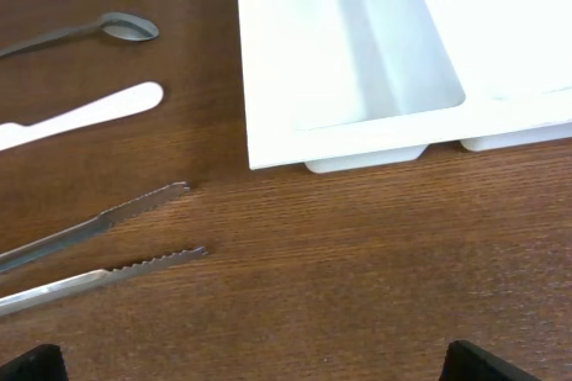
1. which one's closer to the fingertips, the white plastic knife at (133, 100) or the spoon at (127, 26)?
white plastic knife
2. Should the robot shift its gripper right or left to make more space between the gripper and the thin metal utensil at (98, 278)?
right
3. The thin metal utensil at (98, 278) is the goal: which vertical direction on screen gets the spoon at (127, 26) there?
down
